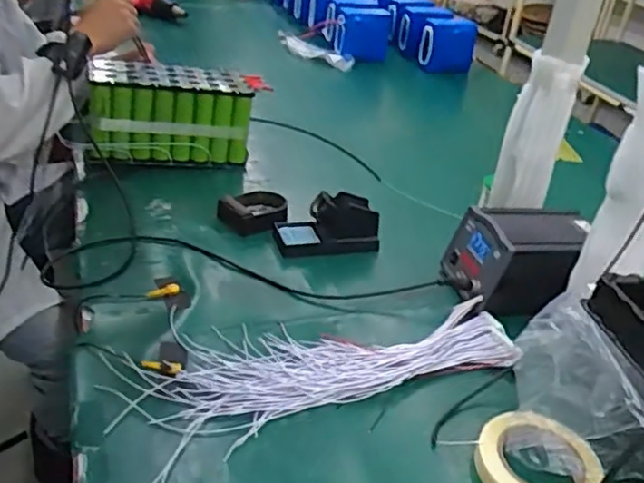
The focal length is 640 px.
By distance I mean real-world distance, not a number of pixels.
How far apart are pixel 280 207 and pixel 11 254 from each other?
45.9 cm

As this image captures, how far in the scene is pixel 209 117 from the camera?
1075 millimetres

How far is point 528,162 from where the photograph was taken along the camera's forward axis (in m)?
0.853

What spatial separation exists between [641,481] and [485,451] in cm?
14.4

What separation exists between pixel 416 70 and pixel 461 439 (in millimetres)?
1322

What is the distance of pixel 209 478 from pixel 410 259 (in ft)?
1.941

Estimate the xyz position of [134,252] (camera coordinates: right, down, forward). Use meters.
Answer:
(-0.251, 0.015, 0.857)

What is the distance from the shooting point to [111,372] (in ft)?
2.139

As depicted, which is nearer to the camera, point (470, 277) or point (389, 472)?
point (389, 472)

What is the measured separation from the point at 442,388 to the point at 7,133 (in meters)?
0.647

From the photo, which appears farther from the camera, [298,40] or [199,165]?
[298,40]

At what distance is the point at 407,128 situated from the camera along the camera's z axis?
6.122 feet

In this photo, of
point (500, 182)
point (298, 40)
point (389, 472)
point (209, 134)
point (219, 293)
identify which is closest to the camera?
point (389, 472)

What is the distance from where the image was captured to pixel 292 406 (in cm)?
64.9

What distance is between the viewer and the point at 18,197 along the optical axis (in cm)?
116.5

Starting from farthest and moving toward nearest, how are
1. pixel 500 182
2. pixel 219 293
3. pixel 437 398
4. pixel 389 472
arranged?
pixel 500 182 > pixel 219 293 > pixel 437 398 > pixel 389 472

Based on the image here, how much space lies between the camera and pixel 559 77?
0.805m

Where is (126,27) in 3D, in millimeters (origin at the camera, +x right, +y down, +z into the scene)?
(-306, -334, 1000)

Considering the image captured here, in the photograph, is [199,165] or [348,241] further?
[199,165]

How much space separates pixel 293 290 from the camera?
82.3 centimetres

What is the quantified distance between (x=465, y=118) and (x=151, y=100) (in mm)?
1092

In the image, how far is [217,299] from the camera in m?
0.780

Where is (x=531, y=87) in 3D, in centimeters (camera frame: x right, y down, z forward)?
(27.2, -20.0, 83.2)
